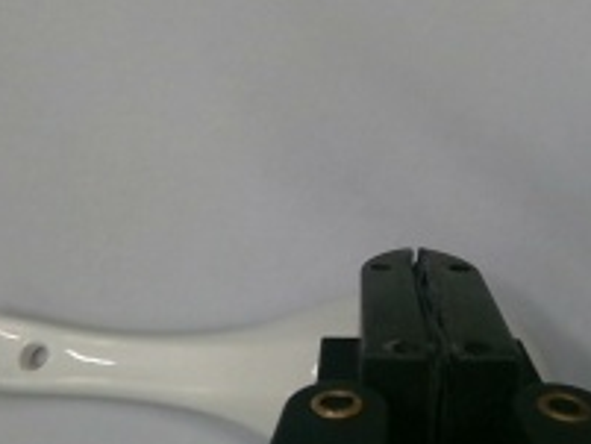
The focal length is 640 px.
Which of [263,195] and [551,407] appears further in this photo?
[263,195]

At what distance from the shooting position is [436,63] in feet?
0.544

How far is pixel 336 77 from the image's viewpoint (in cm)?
17.2

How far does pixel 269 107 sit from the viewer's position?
0.566 feet

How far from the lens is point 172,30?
19.3 centimetres

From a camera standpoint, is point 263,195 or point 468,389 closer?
point 468,389

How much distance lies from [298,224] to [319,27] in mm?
60

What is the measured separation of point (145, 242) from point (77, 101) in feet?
0.174

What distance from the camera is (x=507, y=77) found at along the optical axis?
0.521 ft

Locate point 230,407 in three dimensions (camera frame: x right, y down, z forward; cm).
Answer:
(-1.4, 4.0, 13.7)

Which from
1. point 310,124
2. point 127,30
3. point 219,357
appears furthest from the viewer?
point 127,30

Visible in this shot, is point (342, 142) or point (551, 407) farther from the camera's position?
point (342, 142)

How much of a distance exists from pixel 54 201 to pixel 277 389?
3.44 inches

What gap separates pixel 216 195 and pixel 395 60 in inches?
2.32

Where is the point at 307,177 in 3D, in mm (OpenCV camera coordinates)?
(3, -11, 160)

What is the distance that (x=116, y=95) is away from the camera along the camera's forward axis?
0.187 m

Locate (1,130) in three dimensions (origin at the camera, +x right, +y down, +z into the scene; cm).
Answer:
(-8.4, -2.6, 19.2)

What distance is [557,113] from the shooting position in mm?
151

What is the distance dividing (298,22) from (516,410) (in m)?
0.142

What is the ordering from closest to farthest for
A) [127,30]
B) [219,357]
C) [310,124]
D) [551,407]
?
[551,407], [219,357], [310,124], [127,30]

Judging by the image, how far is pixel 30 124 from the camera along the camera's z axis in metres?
0.190

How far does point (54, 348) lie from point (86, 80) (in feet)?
0.261

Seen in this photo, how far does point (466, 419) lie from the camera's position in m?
0.069
